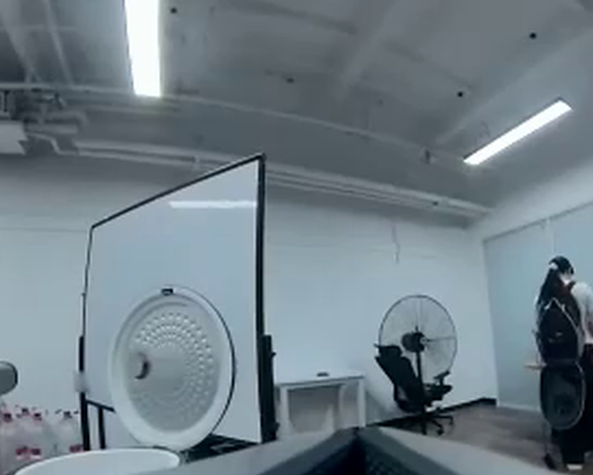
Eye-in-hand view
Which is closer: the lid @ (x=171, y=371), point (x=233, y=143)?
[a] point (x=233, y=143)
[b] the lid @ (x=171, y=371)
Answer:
b
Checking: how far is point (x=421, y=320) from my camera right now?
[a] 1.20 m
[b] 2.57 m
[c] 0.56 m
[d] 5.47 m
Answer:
b
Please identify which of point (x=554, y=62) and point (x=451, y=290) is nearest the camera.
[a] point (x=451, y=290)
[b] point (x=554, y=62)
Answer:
b
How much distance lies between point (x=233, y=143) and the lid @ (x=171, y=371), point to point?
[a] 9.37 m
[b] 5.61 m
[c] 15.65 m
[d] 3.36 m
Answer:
d
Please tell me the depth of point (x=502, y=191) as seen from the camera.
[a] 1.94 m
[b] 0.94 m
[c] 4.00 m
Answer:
c
